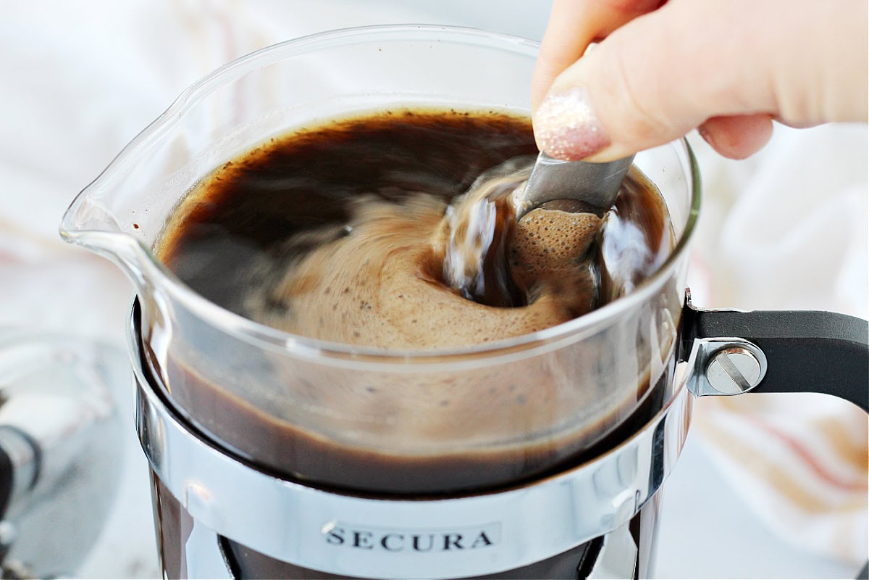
| the glass rim of carafe at (356, 350) depth value | 9.5 inches |
| the metal screw on handle at (725, 366) width across | 0.4 inches |
| d(the metal spoon at (572, 183), the glass rim of carafe at (356, 350)) | 2.5 inches |
| depth reading for the metal spoon at (572, 183) | 11.2 inches |
